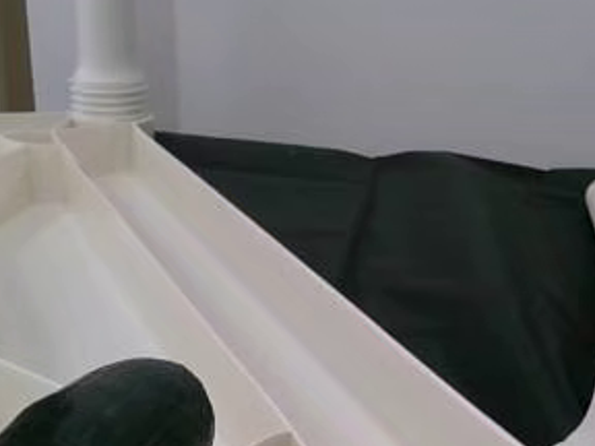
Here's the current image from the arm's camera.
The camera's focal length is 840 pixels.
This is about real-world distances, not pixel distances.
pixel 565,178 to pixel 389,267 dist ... 22.0 centimetres
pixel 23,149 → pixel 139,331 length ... 20.7 centimetres
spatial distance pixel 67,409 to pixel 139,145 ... 46.0 centimetres
